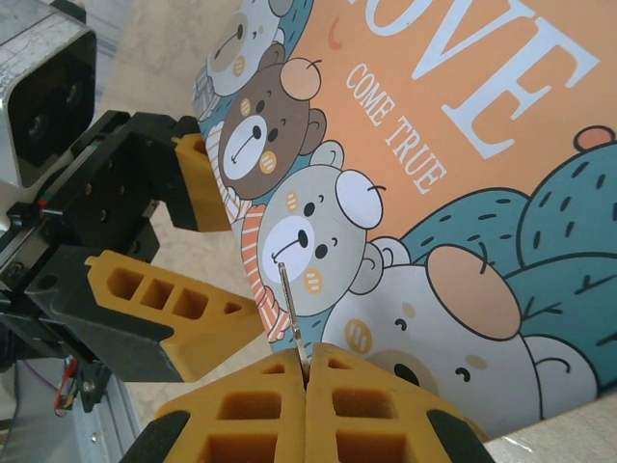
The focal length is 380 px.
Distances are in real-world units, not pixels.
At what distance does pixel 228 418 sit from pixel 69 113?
112 millimetres

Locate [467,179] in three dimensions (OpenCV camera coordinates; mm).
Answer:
(34, -10, 79)

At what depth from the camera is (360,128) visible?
102 millimetres

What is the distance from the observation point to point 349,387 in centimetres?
7.2

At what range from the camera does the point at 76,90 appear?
4.82 inches

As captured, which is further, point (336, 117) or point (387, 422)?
point (336, 117)

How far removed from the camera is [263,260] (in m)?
0.123

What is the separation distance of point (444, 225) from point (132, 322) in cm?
9.8

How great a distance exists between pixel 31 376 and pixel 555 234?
2.608ft

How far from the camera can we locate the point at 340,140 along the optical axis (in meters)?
0.107

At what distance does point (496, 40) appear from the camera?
0.079 meters

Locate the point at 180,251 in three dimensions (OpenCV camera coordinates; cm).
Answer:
(-10.6, 1.9, 31.9)

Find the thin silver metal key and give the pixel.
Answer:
(287,304)

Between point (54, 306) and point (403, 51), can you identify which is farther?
point (54, 306)

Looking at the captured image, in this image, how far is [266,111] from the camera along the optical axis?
13.4cm

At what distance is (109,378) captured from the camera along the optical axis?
390 millimetres

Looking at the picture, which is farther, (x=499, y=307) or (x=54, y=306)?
(x=54, y=306)
